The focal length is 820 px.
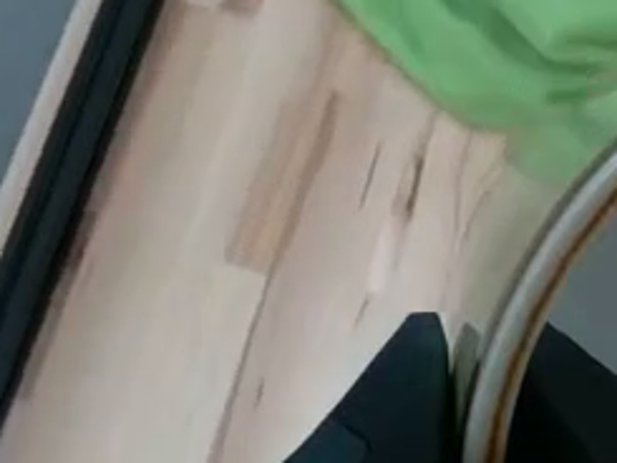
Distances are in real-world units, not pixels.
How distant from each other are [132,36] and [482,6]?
0.562 ft

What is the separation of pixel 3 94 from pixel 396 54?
119.8cm

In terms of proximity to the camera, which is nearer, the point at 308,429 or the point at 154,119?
the point at 308,429

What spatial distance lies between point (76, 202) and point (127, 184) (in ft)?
0.081

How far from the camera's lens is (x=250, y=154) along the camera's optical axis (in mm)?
383

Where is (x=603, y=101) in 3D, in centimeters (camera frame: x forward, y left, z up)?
(34.0, -12.7, 5.6)

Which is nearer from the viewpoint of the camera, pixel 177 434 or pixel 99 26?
pixel 177 434

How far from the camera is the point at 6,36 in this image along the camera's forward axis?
144.4 centimetres

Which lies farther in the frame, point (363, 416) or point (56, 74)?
point (56, 74)

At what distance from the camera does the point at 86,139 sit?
39.2 centimetres

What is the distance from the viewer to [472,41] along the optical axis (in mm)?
340

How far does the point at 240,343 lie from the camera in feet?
1.203

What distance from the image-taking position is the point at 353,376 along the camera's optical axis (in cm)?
35.3

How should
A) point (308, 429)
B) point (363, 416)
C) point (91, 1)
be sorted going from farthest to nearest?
point (91, 1) → point (308, 429) → point (363, 416)

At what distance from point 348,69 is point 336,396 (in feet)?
0.490

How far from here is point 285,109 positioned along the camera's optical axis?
384 mm

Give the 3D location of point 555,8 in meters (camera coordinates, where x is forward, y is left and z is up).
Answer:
(0.307, -0.096, 0.087)

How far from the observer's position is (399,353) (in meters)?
0.093

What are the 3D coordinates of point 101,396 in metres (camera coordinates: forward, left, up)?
(0.376, 0.091, -0.073)

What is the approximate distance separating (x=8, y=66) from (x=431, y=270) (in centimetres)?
124.9

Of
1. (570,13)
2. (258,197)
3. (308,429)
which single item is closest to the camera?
(570,13)

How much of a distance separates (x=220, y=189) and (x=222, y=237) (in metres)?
0.023

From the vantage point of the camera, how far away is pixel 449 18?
0.343 m
